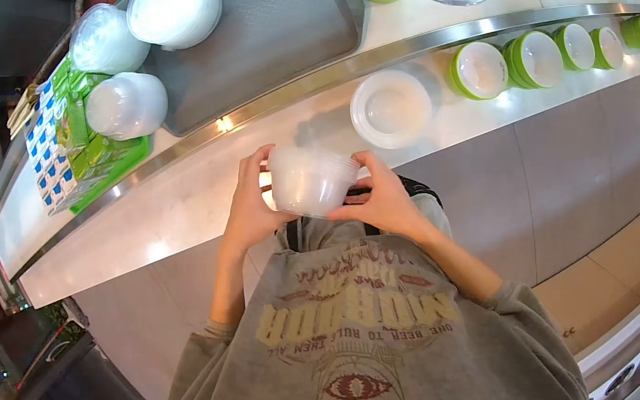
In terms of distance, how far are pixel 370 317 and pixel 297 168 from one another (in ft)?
0.739

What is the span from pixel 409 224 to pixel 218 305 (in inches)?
11.67

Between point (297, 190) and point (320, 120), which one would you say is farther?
point (320, 120)

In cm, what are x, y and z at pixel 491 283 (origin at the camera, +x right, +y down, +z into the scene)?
(25.0, 12.5, 35.8)

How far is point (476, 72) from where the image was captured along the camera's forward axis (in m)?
0.465

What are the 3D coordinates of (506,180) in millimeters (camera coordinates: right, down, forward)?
(1105, -114, 1459)

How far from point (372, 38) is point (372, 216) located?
0.284 m

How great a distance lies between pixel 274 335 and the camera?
323 millimetres

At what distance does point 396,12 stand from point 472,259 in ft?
1.341

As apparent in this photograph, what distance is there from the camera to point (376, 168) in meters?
0.398

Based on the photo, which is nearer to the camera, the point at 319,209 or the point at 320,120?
the point at 319,209

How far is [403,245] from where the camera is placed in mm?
423

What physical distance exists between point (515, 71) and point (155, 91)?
652 mm

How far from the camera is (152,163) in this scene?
2.195ft

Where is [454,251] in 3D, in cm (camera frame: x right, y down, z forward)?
(18.7, 7.4, 36.9)

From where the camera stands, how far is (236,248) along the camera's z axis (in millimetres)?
390

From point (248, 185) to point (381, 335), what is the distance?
267mm

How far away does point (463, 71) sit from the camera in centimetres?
48.1

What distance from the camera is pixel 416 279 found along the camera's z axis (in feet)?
1.259

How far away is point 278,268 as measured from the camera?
0.449 m
